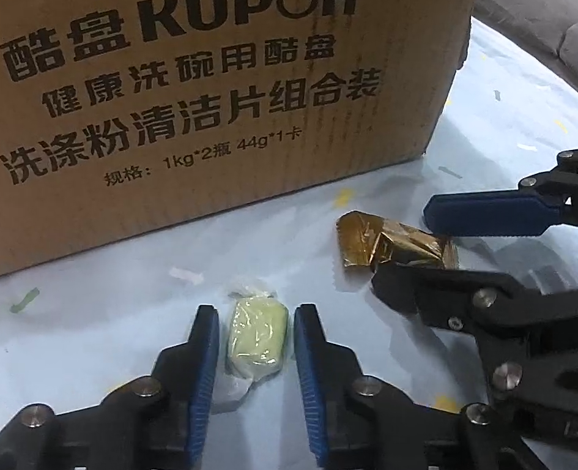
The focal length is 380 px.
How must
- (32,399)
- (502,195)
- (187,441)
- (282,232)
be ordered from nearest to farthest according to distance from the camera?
(187,441), (32,399), (502,195), (282,232)

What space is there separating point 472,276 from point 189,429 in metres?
0.085

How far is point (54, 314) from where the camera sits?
123 millimetres

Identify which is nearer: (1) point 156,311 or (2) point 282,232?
(1) point 156,311

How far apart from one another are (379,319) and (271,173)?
0.070m

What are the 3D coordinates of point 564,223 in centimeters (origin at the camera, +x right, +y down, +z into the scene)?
(10.5, -0.3, 11.4)

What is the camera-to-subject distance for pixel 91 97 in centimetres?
9.1

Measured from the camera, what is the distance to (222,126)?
12.0 centimetres

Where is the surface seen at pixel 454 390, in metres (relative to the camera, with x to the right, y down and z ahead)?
(0.059, 0.055, 0.116)

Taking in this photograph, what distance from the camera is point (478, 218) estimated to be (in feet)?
0.444

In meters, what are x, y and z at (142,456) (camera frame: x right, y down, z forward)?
(-0.027, 0.043, 0.060)

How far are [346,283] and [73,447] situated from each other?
10.7cm

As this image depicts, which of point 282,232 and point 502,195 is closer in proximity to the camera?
point 502,195

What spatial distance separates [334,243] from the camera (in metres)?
0.151

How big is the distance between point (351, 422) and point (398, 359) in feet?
0.180

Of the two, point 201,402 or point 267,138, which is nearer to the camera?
point 201,402

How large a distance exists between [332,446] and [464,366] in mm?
76

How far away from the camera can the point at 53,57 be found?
0.076m

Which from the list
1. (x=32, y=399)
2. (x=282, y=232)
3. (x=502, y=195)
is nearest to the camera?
(x=32, y=399)

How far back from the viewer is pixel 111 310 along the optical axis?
0.127 metres

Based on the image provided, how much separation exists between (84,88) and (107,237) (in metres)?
0.067

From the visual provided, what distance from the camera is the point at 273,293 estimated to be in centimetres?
13.6

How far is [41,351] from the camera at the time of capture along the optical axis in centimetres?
11.4
